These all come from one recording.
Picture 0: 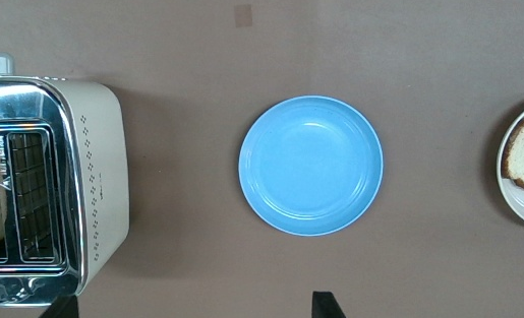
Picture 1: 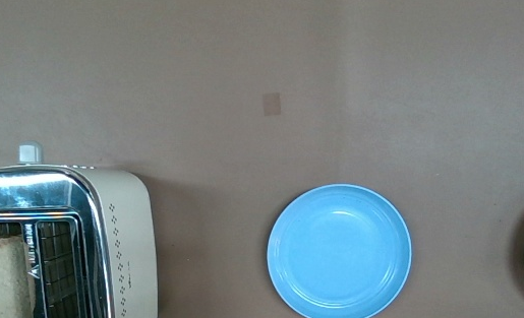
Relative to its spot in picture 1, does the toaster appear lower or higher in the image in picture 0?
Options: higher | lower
higher
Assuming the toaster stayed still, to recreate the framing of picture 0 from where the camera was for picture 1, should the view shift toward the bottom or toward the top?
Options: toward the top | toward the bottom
toward the bottom
